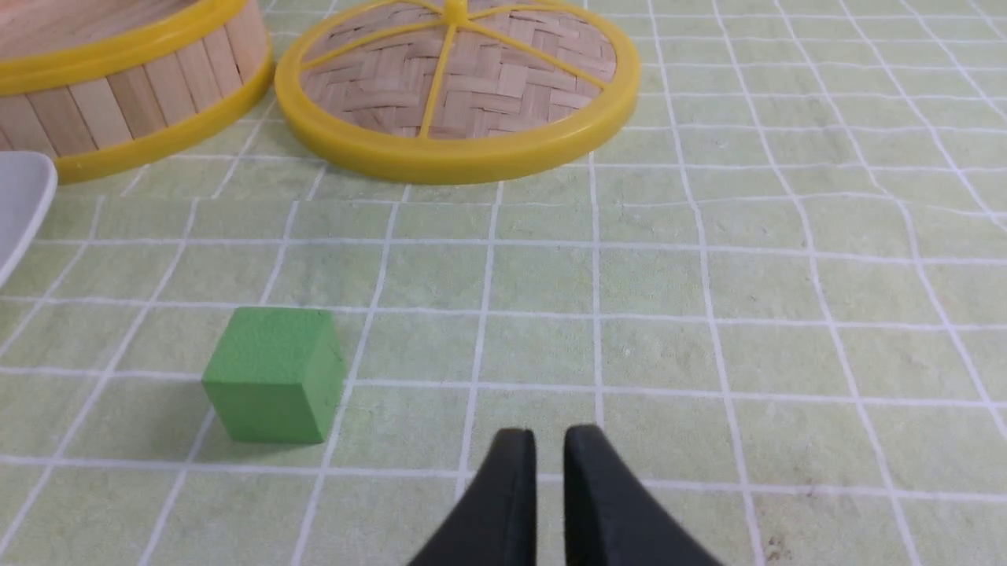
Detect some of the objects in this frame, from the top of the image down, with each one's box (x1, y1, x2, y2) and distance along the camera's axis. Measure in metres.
1. round woven basket: [0, 0, 272, 182], 0.360 m
2. round woven basket: [276, 0, 640, 184], 0.397 m
3. white plate: [0, 152, 57, 287], 0.342 m
4. green block: [202, 307, 346, 444], 0.237 m

